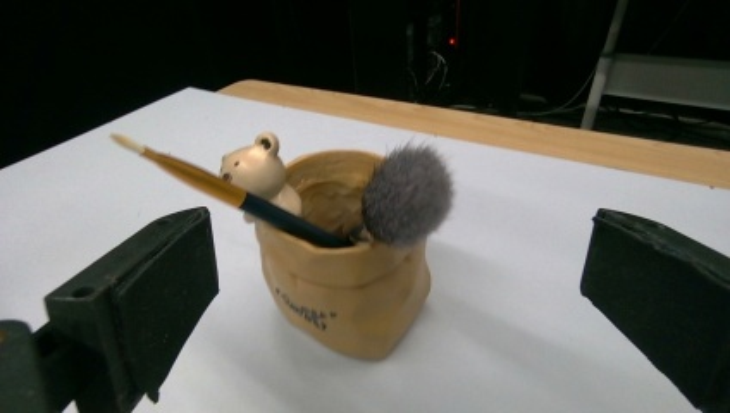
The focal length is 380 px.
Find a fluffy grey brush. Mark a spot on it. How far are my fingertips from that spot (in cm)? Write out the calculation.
Where the fingertips would meet: at (394, 228), depth ≈ 11.2 cm
Fluffy grey brush: at (408, 190), depth ≈ 8.6 cm
Ahead = object depth - fingertip depth = 8.6 - 11.2 = -2.6 cm
Right of the fingertips ≈ 0.1 cm
Down from the fingertips ≈ -1.0 cm
Straight-line distance = √(ahead² + right² + down²) = √((-2.6)² + 0.1² + (-1.0)²) = 2.8 cm
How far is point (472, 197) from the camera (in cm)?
27.1
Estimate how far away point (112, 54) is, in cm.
100.2
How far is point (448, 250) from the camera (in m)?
0.232
